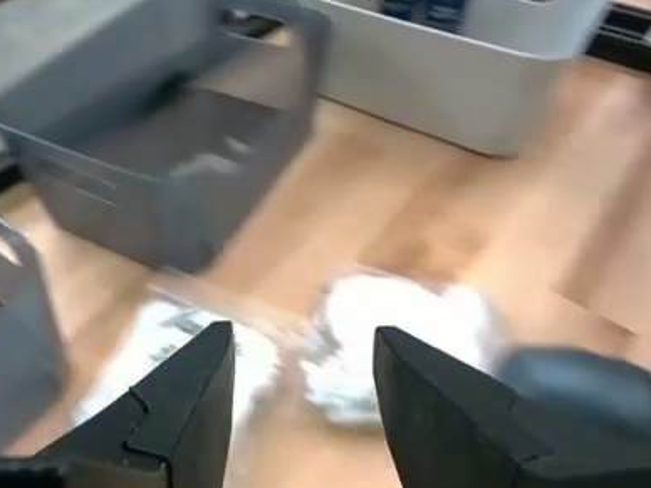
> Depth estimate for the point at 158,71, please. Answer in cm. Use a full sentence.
In camera coordinates, the point at 158,71 has a depth of 41.3 centimetres.
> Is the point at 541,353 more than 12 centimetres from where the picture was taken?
yes
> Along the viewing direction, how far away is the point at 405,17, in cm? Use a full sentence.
The image puts the point at 405,17 at a depth of 46.9 centimetres.
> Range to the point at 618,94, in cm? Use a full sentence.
The scene depth at the point at 618,94 is 46.8 centimetres.
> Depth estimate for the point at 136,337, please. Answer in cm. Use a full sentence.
From the viewpoint of this photo, the point at 136,337 is 24.7 centimetres away.
